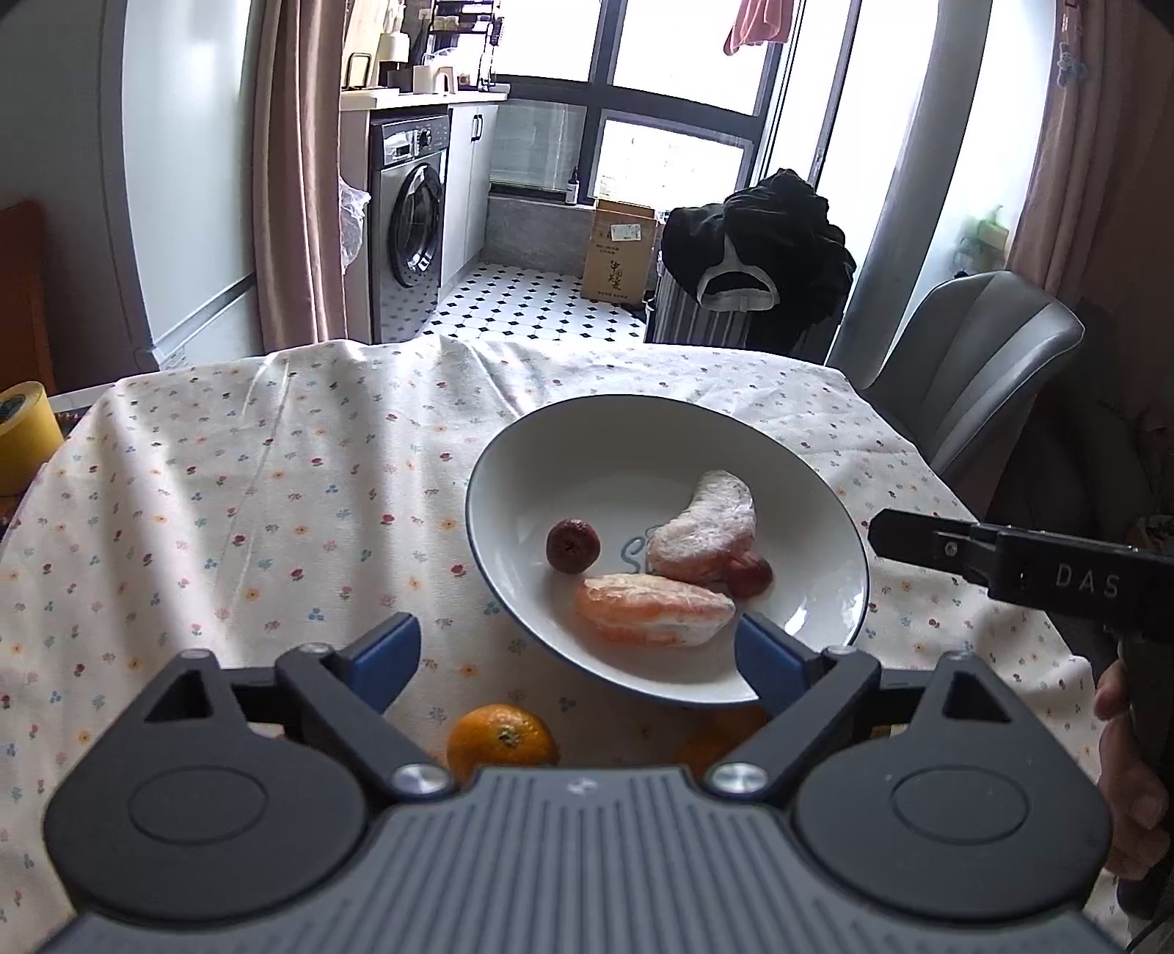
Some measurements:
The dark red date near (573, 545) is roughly 26 millimeters across.
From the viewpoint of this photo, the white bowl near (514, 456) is 288 millimeters away.
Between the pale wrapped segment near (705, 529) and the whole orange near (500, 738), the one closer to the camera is the whole orange.
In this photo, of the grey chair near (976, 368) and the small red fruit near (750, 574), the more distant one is the grey chair.
